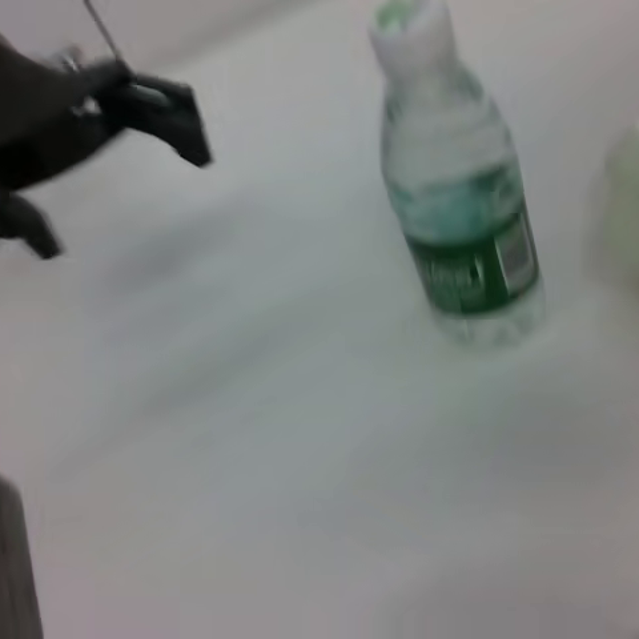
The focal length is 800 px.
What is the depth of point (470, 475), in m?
0.361
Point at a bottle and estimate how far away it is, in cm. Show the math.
Pixel: (465, 218)
Opposite edges: (385, 183), (517, 157)
Size in pixels = √((517 − 385)² + (183 − 157)²) = 135 px
Actual size ≈ 5.8 cm
Depth = focal length × actual size / size in pixels = 800 × 5.8 / 135 = 34.4 cm
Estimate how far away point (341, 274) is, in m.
0.478
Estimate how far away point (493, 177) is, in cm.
34.3
